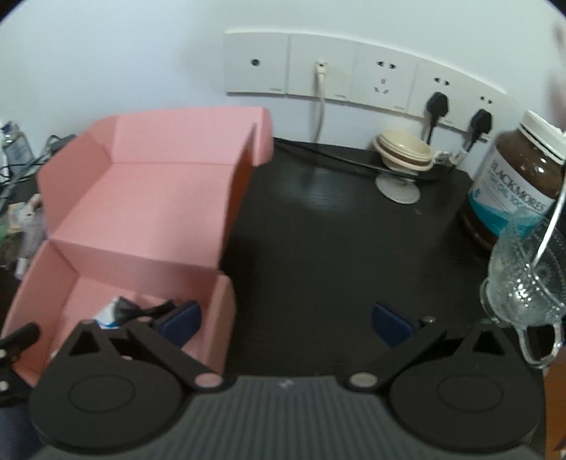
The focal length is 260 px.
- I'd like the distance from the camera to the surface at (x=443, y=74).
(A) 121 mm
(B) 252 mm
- (B) 252 mm
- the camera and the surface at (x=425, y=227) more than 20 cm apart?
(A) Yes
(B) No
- (A) Yes
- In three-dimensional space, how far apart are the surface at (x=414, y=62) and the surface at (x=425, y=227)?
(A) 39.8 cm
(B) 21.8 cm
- (B) 21.8 cm
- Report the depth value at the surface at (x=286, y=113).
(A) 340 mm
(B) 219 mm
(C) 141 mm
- (A) 340 mm
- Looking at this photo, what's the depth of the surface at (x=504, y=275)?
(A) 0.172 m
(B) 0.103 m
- (A) 0.172 m
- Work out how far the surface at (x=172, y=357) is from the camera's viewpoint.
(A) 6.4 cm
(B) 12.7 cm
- (A) 6.4 cm
